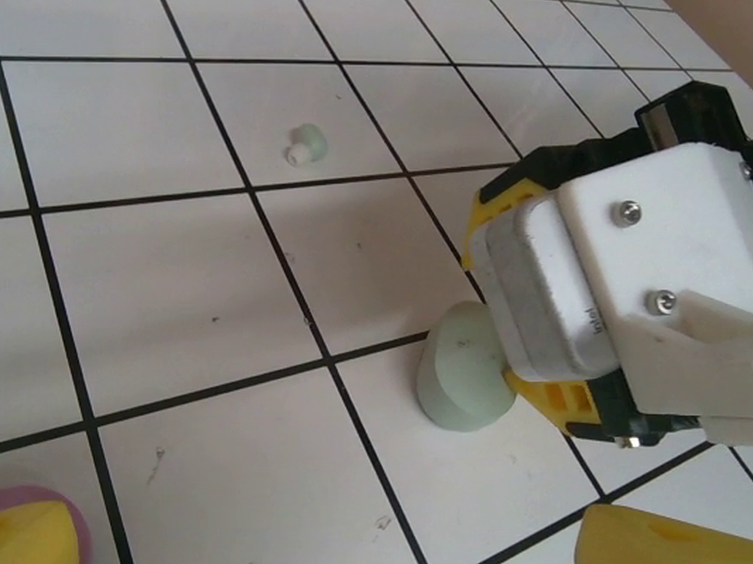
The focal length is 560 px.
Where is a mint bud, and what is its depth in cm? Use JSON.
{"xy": [307, 142], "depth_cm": 29.9}
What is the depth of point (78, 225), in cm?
24.0
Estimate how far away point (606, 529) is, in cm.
8.1
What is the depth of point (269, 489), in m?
0.208
